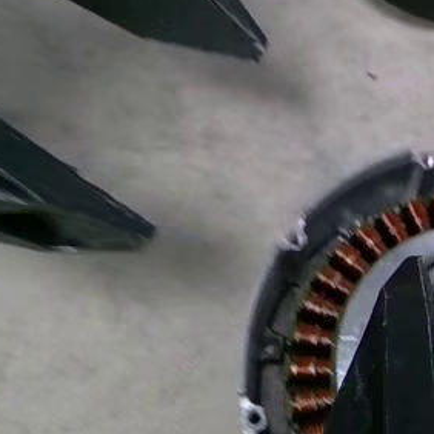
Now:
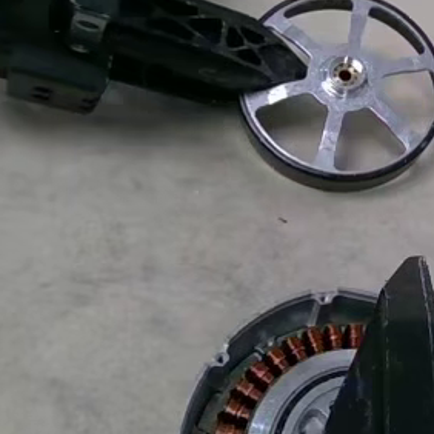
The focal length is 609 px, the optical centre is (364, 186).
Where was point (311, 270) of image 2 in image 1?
[411, 134]
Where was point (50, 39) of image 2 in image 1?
moved
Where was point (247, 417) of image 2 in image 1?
[335, 315]
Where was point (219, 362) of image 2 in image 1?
[294, 245]
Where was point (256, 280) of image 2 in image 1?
[342, 148]
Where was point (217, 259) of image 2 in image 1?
[293, 122]
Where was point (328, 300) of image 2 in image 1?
[433, 164]
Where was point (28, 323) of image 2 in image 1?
hidden
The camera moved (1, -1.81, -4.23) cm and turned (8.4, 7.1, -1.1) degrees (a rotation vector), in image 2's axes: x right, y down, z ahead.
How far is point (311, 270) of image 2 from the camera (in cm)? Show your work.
Match in image 1: (411, 134)
Lens distortion: small
Without the rotation = (411, 134) rotated by (-8.4, -7.1, 1.1) degrees = (335, 224)
Disparity in y = 224 - 270 = -46 px
Pixels from centre = 224 - 186 = 38 px
Depth = (focal length · move down - pixels from centre · move ahead) / disparity = (609 · (-1.81) - 38 · (-4.23)) / (-46) = (-1102.29 - (-160.74)) / (-46) = -941.55 / (-46) = 20.5 cm
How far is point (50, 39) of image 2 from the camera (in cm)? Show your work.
Match in image 1: it moved, so can't triangulate
Estimated depth ≈ 18.3 cm
